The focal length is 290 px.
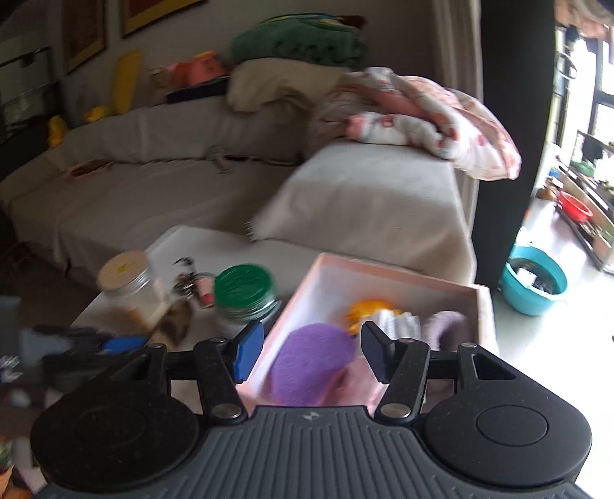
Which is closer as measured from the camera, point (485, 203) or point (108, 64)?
point (485, 203)

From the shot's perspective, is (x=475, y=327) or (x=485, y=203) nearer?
(x=475, y=327)

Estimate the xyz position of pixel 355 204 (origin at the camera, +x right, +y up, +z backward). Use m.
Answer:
(0.058, 0.072, -0.368)

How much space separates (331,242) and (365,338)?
0.303 metres

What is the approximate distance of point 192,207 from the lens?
73.2 centimetres

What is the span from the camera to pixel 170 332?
0.975 feet

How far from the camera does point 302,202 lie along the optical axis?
0.395m

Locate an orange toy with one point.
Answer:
(368, 308)

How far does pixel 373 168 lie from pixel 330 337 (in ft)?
0.791

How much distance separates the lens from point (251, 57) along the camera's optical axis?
81.9 cm

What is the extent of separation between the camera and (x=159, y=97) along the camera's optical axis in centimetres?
108.4

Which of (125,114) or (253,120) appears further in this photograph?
(125,114)

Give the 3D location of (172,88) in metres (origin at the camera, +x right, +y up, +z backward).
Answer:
(-0.665, 0.813, -1.071)

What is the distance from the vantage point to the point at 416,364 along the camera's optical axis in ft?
0.250

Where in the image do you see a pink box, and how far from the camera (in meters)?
(303, 292), 0.302 meters

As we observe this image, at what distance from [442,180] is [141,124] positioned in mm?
1404

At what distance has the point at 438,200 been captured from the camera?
1.090 ft

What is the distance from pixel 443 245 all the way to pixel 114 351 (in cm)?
39.7

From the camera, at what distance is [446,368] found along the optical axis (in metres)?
0.083
